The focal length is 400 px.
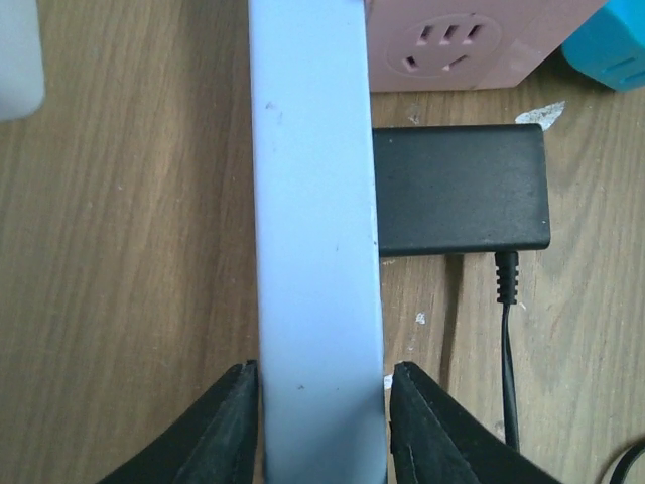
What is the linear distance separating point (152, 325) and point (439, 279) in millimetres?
95

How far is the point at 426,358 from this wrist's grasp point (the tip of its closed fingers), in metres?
0.047

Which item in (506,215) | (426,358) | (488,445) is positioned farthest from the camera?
(426,358)

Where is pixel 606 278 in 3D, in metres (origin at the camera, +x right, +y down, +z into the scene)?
(0.096, 0.011, 0.132)

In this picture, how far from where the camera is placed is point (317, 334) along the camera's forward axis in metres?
0.083

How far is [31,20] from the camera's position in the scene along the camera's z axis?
13.7 cm

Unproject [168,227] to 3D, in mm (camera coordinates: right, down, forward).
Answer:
(-51, -6, 132)

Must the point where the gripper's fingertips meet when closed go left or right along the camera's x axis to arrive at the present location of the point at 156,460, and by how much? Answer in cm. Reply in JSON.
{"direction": "left", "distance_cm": 2.4}

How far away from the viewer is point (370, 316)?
84 mm

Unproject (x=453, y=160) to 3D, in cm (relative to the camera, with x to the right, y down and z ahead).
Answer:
(3.5, -2.3, 10.5)

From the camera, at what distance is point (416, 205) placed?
0.340 ft

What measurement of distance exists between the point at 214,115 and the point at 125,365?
8.8cm

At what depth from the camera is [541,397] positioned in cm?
12.7

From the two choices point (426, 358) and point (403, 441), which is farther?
point (426, 358)

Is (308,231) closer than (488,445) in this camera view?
No

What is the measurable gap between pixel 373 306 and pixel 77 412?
10.5 centimetres

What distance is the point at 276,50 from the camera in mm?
87

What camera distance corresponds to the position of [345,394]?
3.25 inches

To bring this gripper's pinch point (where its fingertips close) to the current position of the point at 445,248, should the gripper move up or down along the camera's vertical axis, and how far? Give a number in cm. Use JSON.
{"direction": "up", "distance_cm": 3.4}

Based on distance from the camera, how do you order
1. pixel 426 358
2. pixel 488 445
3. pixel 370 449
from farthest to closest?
1. pixel 426 358
2. pixel 370 449
3. pixel 488 445

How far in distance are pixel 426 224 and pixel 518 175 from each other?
28 mm

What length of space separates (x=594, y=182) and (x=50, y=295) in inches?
7.40

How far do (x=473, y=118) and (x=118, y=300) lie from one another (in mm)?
136

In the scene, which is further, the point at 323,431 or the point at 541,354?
the point at 541,354

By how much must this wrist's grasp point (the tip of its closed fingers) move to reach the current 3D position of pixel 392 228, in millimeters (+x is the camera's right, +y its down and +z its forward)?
(18, -39, 8)

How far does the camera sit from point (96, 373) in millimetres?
126

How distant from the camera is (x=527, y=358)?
128 mm
